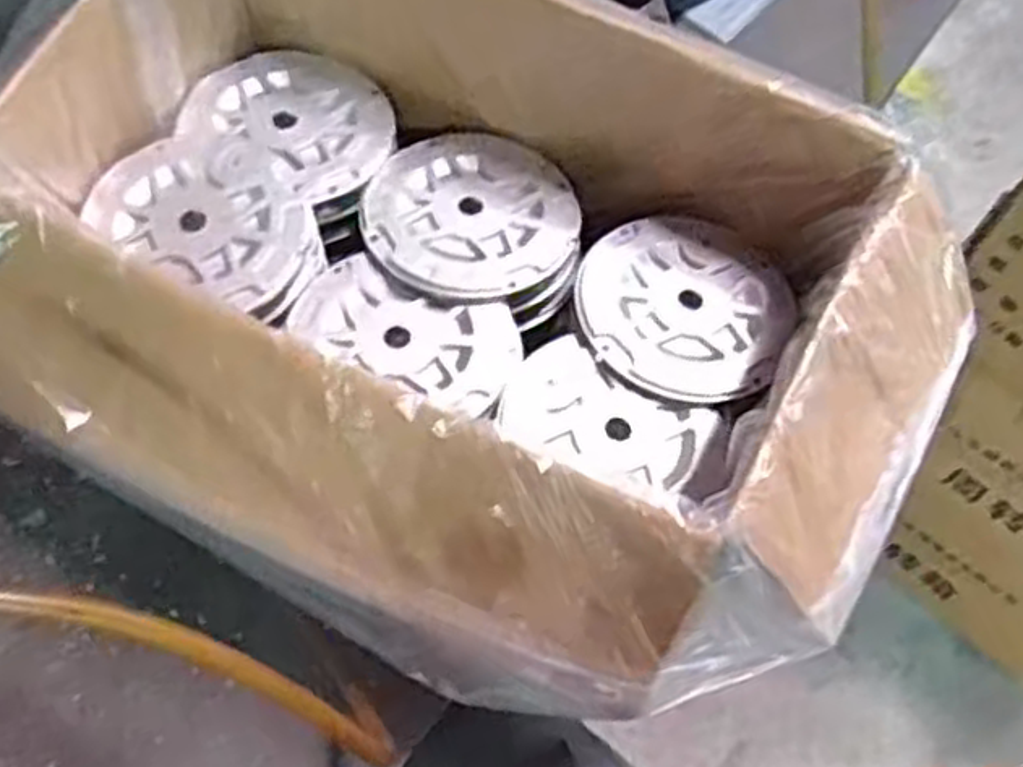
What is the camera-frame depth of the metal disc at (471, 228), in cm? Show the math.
Opposite edges: (359, 217), (582, 217)
Physical size parallel to the image plane ≈ 14.4 cm
Size in the image = 582 − 359 = 223 px
Focal length ≈ 1050 px
Depth = focal length × physical size ÷ size in the image = 1050 × 14.4 ÷ 223 = 67.8 cm
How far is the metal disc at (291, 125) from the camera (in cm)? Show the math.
Opposite edges: (205, 75), (379, 169)
Physical size parallel to the image plane ≈ 13.0 cm
Size in the image = √((379 − 205)² + (169 − 75)²) = 198 px
Depth = focal length × physical size ÷ size in the image = 1050 × 13.0 ÷ 198 = 68.9 cm
